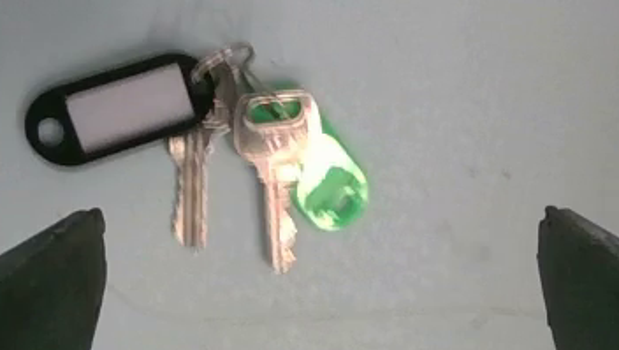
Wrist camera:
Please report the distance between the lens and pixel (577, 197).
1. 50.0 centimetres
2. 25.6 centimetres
2.
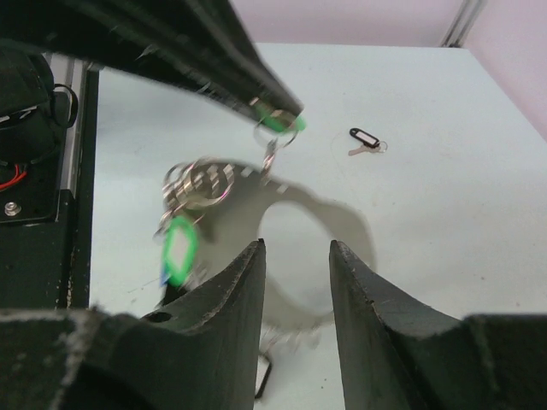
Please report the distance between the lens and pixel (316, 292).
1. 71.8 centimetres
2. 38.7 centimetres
2.
